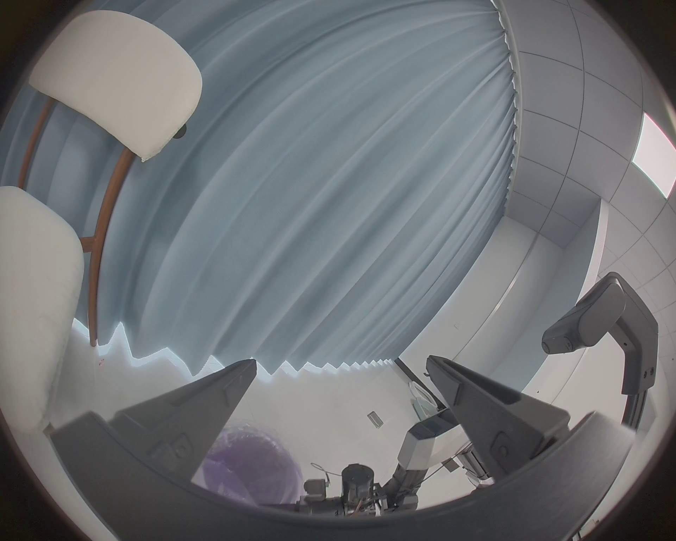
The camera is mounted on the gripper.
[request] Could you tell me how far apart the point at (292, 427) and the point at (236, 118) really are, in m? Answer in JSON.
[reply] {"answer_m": 1.061}
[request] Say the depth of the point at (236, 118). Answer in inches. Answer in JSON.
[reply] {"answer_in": 11.6}
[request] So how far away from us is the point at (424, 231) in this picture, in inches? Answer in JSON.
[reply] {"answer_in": 34.0}
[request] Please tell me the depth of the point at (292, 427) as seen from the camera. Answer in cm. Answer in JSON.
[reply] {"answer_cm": 62.5}
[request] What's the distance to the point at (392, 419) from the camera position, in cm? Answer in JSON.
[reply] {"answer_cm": 111.2}
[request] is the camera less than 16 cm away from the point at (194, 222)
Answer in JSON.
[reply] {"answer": false}
